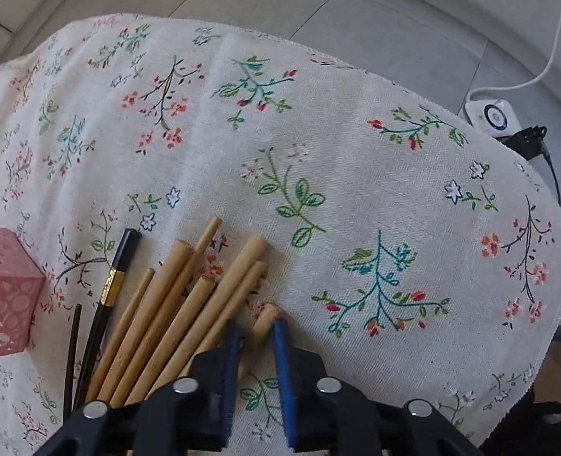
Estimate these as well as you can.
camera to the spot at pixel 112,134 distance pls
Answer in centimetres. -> Looks like 14.7 cm.
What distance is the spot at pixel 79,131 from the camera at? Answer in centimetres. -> Estimated at 15.4 cm.
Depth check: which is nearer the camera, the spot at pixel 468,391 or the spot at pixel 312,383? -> Looks like the spot at pixel 312,383.
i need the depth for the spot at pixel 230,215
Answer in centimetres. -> Around 13.1 cm.
